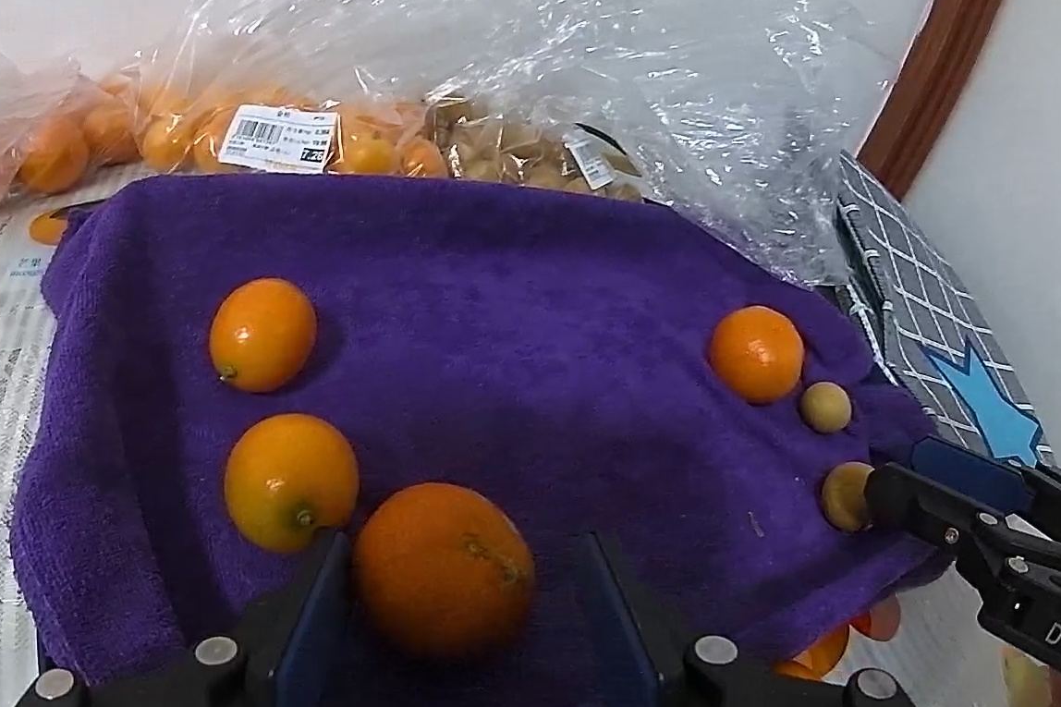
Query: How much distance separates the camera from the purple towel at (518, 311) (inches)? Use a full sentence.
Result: Along the camera's viewing axis, the purple towel at (518, 311) is 9.1 inches out.
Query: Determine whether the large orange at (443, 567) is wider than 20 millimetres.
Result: yes
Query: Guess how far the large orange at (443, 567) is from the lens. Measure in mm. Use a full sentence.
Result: The large orange at (443, 567) lies at roughly 105 millimetres from the camera.
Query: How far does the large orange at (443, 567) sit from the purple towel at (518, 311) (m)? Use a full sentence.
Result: The real-world distance between the purple towel at (518, 311) and the large orange at (443, 567) is approximately 0.144 metres.
